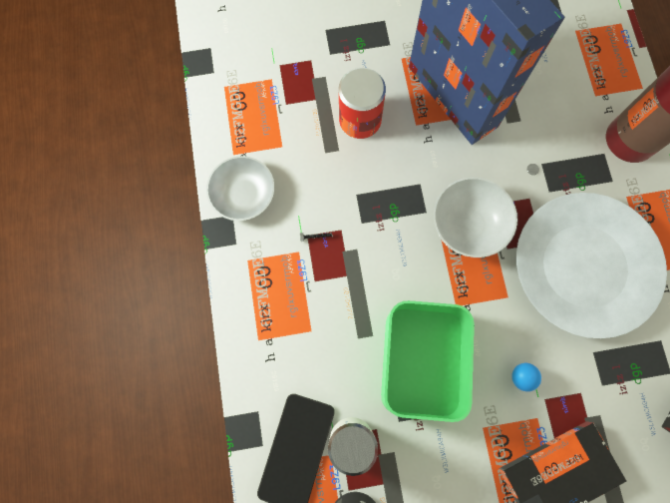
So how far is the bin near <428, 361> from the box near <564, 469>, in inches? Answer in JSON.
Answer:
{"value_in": 9.7}
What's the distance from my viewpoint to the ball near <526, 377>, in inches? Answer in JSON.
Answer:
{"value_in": 31.8}
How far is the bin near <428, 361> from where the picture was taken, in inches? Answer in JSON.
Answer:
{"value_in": 33.6}
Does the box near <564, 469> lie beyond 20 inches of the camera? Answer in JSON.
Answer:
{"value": true}
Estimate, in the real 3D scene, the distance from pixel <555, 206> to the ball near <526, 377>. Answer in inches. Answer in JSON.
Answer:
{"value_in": 11.2}
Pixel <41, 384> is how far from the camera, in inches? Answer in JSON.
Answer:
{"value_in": 62.5}
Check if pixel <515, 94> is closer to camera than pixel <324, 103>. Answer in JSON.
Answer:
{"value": true}
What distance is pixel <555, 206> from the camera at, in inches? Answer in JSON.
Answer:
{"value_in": 35.1}
